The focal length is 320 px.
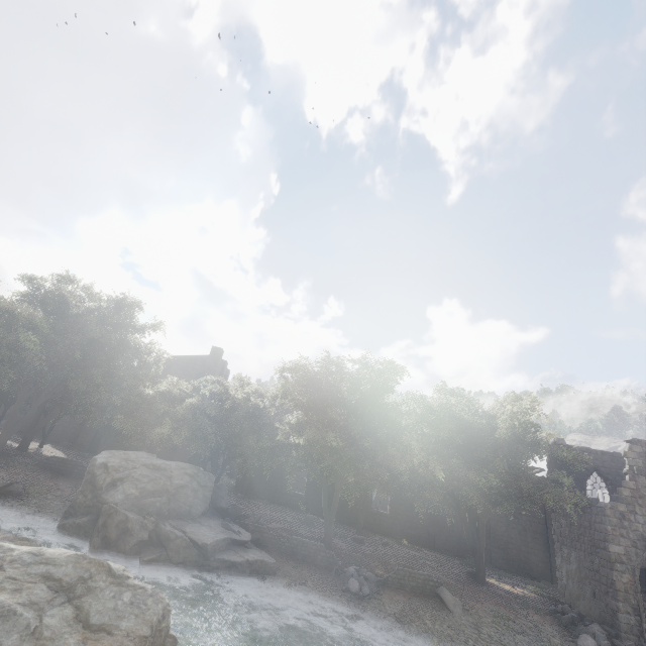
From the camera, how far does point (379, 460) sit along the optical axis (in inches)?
726

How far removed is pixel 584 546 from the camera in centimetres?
1912

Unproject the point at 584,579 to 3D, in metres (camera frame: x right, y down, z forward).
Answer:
(15.21, 14.91, 18.75)

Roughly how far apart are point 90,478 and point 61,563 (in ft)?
29.0

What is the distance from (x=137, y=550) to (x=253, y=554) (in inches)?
200

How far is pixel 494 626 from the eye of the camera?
50.0 ft

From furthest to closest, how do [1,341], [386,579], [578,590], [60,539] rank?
[578,590], [1,341], [386,579], [60,539]

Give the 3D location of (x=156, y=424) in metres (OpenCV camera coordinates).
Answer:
(-11.08, 6.77, 21.55)

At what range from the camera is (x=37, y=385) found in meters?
20.6

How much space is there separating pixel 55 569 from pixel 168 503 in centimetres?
987

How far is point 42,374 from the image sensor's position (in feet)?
63.1

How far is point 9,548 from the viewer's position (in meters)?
7.27

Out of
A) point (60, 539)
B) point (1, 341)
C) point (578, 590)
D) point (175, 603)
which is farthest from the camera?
point (578, 590)

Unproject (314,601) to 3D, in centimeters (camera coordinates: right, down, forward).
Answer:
(-38, 1223, 1421)

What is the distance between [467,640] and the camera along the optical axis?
1384 cm

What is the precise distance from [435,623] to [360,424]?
390 inches

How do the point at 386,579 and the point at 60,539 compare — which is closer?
the point at 60,539

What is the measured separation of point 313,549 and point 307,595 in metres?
2.82

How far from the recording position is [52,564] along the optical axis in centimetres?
708

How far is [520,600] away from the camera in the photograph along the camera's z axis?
1828 centimetres

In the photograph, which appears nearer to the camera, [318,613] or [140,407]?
[318,613]

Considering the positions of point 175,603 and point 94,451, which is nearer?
point 175,603

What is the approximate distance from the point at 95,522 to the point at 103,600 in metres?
9.11
